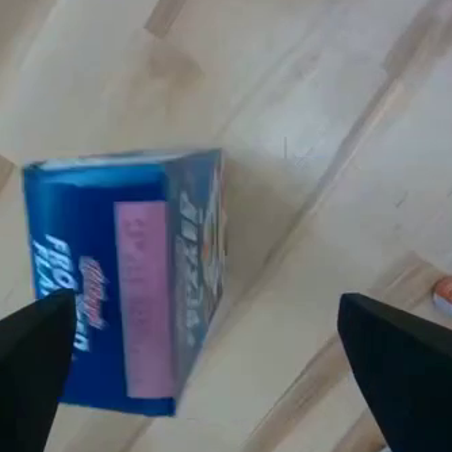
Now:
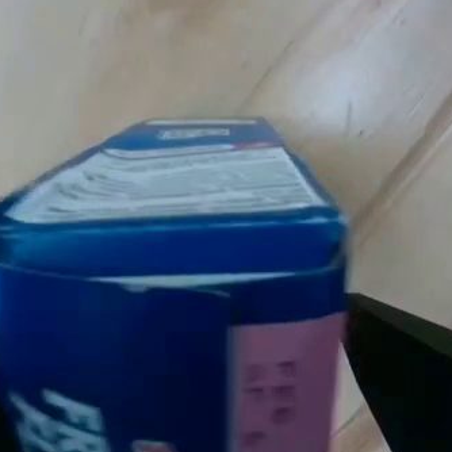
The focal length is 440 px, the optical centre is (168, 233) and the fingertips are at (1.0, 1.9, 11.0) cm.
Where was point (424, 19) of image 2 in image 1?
[329, 84]
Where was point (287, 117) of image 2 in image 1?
[244, 148]
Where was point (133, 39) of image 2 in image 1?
[138, 97]
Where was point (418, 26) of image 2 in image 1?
[326, 88]
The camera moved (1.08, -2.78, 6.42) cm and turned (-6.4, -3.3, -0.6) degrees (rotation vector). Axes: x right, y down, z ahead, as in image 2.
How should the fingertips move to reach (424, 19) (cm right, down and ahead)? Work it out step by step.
Match in image 1: (329, 84)
Lens distortion: small
With the camera's turn undone = (329, 84) rotated by (6.4, 3.3, 0.6) degrees = (369, 24)
Disparity in x = 369 - 424 = -55 px
Pixels from centre = 369 - 168 = 201 px
Depth = (focal length × move right - pixels from centre × move ahead) / disparity = (440 × 1.08 - 201 × 6.42) / (-55) = (475.2 - 1290.42) / (-55) = -815.22 / (-55) = 14.8 cm
Right of the camera = (x - centre x) × depth / focal length = (424 - 168) × 14.8 / 440 = 8.6 cm
Down from the camera = (y - centre y) × depth / focal length = (19 - 233) × 14.8 / 440 = -7.2 cm
From the fingertips = (right, down, depth) - fingertips = (8.6, -7.2, 14.8) - (1.0, 1.9, 11.0) = (7.6, -9.1, 3.8) cm
Would closing now pinch that exact spot? no
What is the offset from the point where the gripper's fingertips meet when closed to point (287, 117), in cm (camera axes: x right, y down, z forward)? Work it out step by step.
Match in image 1: (244, 148)
Lens distortion: small
With the camera's turn undone = (244, 148) rotated by (6.4, 3.3, 0.6) degrees = (274, 95)
Disparity in y = 95 - 117 = -22 px
Pixels from centre = 95 - 233 = -138 px
Depth = (focal length × move down - pixels from centre × move ahead) / disparity = (440 × (-2.78) - (-138) × 6.42) / (-22) = (-1223.2 - (-885.96)) / (-22) = -337.24 / (-22) = 15.3 cm
Right of the camera = (x - centre x) × depth / focal length = (287 - 168) × 15.3 / 440 = 4.1 cm
Down from the camera = (y - centre y) × depth / focal length = (117 - 233) × 15.3 / 440 = -4.0 cm
From the fingertips = (right, down, depth) - fingertips = (4.1, -4.0, 15.3) - (1.0, 1.9, 11.0) = (3.1, -5.9, 4.3) cm
Would closing now pinch that exact spot? no
